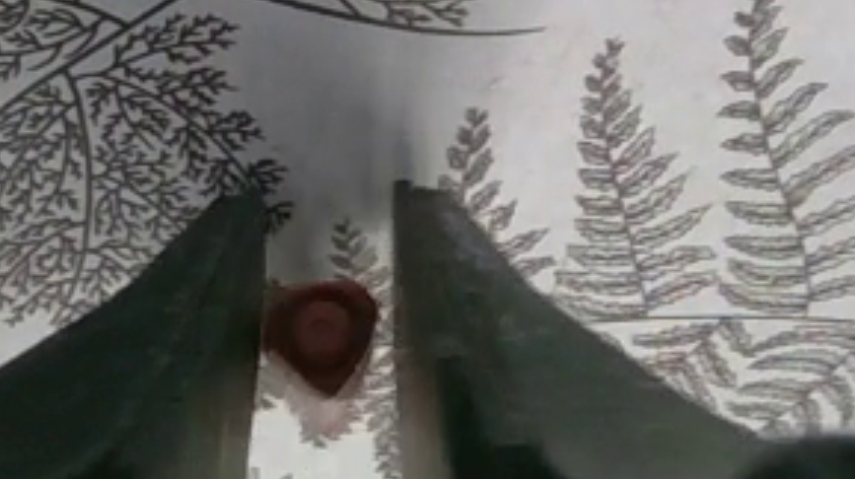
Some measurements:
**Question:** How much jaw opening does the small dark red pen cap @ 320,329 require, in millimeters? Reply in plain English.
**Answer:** The width of the small dark red pen cap @ 320,329 is 13 mm.

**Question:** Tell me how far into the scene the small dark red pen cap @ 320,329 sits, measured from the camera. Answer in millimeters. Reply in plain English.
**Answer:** The distance between the lens and the small dark red pen cap @ 320,329 is 152 mm.

